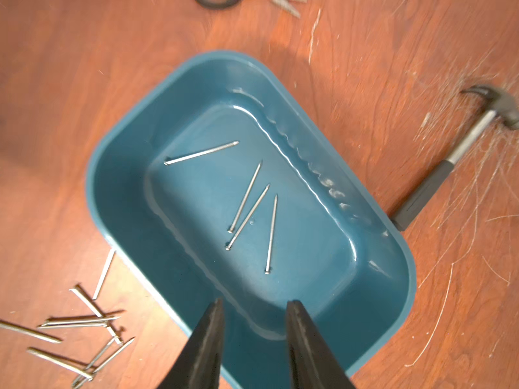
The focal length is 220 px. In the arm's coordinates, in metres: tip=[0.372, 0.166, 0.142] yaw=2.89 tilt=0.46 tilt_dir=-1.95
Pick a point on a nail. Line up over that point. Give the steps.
Nail: pixel (231, 229)
Spot straight below the gripper: (253, 245)
Error right in the picture ~ -0.022 m
Error up in the picture ~ 0.016 m
Picture right, in the arm's axes = (cos(yaw), sin(yaw)) = (cos(2.89), sin(2.89)) = (-0.969, 0.249)
Picture up, in the arm's axes = (-sin(yaw), cos(yaw)) = (-0.249, -0.969)
Move = error right * picture right + error up * picture up = -0.022 * (-0.969, 0.249) + 0.016 * (-0.249, -0.969) = (0.017, -0.021) m
New position = tip + move = (0.372, 0.166) + (0.017, -0.021) = (0.389, 0.145) m
Distance to move = sqrt(0.017**2 + (-0.021)**2) = 0.027 m
Lined up already (within 0.02 m)? 0.027 >= 0.02, so no
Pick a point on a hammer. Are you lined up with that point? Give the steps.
Hammer: pixel (499, 106)
Spot straight below the gripper: (253, 245)
Error right in the picture ~ 0.246 m
Error up in the picture ~ 0.132 m
Picture right, in the arm's axes = (cos(yaw), sin(yaw)) = (cos(2.89), sin(2.89)) = (-0.969, 0.249)
Picture up, in the arm's axes = (-sin(yaw), cos(yaw)) = (-0.249, -0.969)
Move = error right * picture right + error up * picture up = 0.246 * (-0.969, 0.249) + 0.132 * (-0.249, -0.969) = (-0.271, -0.067) m
New position = tip + move = (0.372, 0.166) + (-0.271, -0.067) = (0.101, 0.099) m
Distance to move = sqrt((-0.271)**2 + (-0.067)**2) = 0.279 m
Lined up (within 0.02 m)? 0.279 >= 0.02, so no
